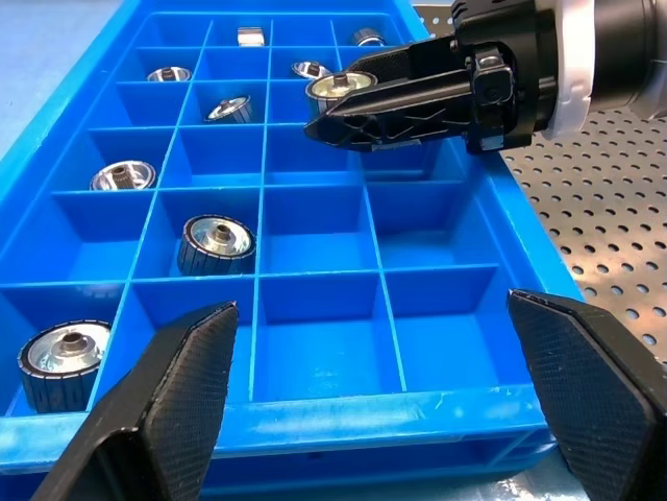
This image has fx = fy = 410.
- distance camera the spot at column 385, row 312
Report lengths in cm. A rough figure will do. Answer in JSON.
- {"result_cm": 17}
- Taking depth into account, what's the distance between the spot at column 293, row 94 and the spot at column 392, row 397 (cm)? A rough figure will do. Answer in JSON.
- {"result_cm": 23}
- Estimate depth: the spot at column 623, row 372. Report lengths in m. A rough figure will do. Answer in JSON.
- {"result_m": 0.06}
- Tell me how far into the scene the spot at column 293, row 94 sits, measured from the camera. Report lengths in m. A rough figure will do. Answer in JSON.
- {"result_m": 0.28}
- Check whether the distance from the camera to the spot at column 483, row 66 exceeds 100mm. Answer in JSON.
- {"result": true}
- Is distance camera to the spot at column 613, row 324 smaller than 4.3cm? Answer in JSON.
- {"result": false}
